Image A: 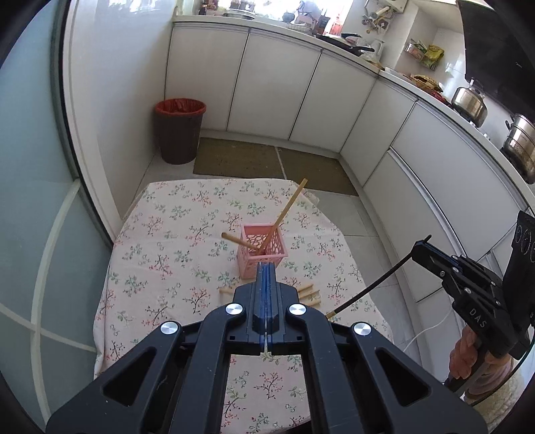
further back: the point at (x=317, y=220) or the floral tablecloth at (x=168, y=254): the point at (x=317, y=220)
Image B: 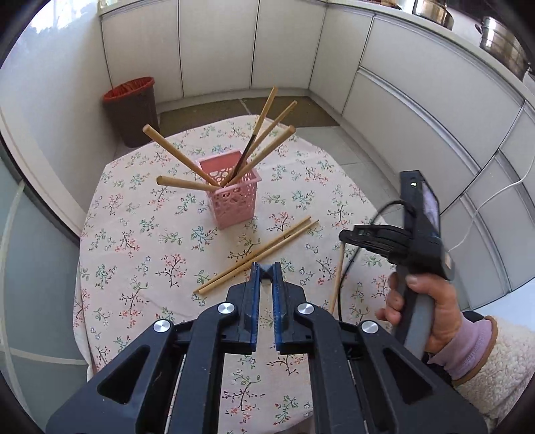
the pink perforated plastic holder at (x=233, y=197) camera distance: 290 millimetres
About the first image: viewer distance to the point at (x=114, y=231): 404 millimetres
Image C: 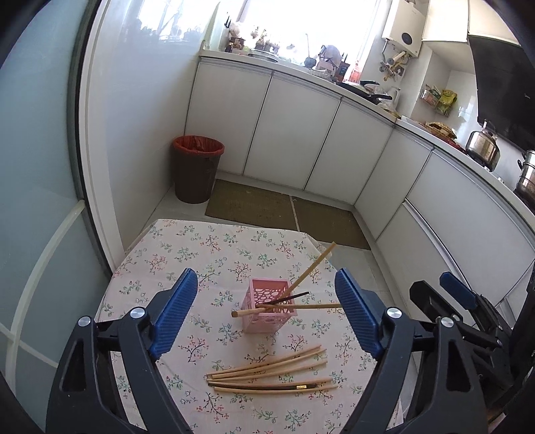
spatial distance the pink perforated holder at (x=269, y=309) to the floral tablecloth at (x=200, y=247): 256 millimetres
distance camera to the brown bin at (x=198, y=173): 922 millimetres
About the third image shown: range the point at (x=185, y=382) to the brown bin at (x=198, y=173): 857 millimetres
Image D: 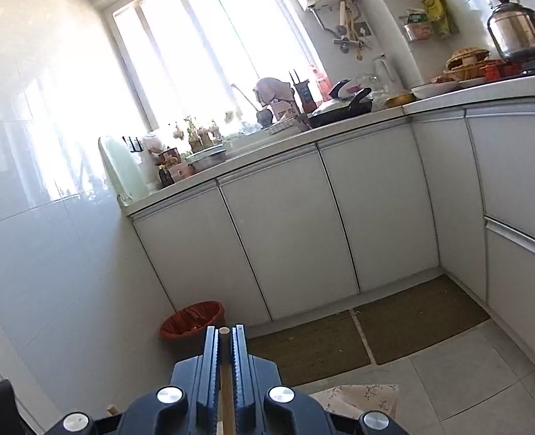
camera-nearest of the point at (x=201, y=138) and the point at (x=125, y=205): the point at (x=125, y=205)
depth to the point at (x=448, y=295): 1086 millimetres
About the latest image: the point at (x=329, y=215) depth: 1153 millimetres
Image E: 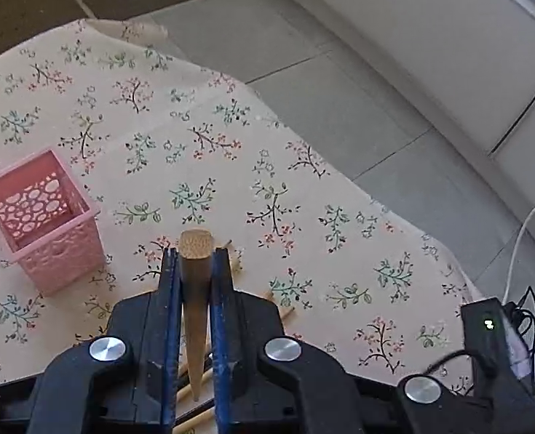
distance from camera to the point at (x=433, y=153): 908 millimetres
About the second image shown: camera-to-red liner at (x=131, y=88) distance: 704 millimetres
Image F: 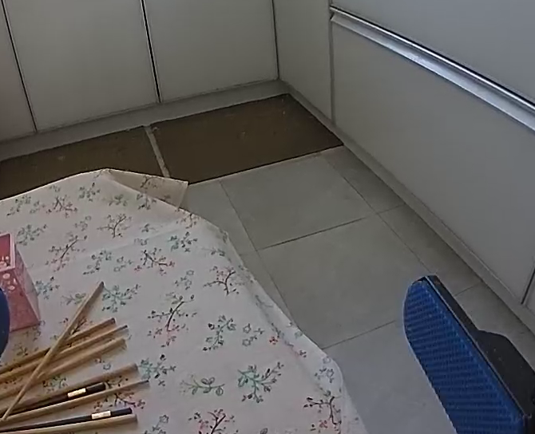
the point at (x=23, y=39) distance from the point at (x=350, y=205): 1012 millimetres
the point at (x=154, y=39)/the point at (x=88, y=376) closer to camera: the point at (x=88, y=376)
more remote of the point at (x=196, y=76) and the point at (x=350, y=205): the point at (x=196, y=76)
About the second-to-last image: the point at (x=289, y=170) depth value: 482 millimetres
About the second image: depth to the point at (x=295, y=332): 66 millimetres
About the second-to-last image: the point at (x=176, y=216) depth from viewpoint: 429 millimetres
